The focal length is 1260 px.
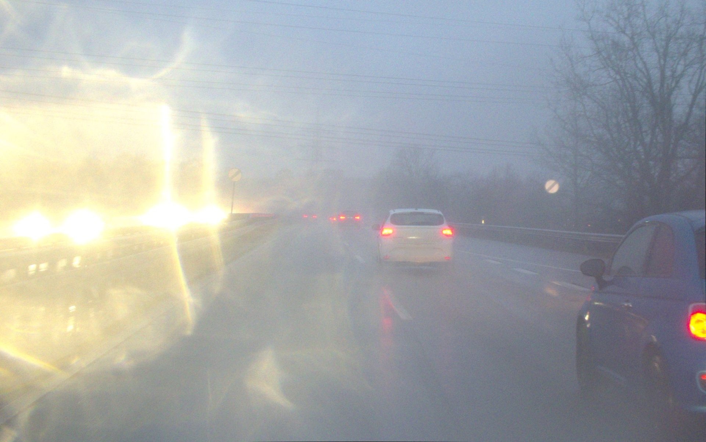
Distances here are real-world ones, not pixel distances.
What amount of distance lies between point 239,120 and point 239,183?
263 cm

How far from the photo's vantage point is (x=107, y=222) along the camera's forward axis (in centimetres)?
3913

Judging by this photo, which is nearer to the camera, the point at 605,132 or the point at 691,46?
the point at 691,46

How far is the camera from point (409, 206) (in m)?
27.3

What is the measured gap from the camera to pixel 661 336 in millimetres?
6963

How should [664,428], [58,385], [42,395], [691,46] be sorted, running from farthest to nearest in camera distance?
[691,46], [58,385], [42,395], [664,428]

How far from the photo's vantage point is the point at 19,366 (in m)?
11.8

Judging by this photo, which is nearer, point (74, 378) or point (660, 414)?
point (660, 414)

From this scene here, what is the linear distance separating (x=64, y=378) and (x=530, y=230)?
4461 centimetres

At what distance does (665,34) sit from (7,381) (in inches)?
759

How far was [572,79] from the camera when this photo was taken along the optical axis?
5371cm

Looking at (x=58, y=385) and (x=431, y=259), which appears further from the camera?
(x=431, y=259)

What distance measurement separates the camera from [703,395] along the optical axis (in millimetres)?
6793

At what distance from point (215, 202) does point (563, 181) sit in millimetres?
14907

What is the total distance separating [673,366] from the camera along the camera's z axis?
6738 mm

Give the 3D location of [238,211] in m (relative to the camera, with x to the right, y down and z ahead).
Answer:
(-4.74, -0.21, 53.38)

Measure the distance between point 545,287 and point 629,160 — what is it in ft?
21.1

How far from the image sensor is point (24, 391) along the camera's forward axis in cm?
1029

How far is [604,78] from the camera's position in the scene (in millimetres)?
53423

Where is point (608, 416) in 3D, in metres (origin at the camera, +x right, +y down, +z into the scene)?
(1.40, 1.08, 6.84)

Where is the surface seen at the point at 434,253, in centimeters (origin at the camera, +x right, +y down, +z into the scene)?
(181, 78, 2717)

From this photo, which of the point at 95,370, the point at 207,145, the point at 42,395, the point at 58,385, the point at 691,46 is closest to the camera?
the point at 42,395

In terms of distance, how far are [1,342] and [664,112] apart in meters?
17.5
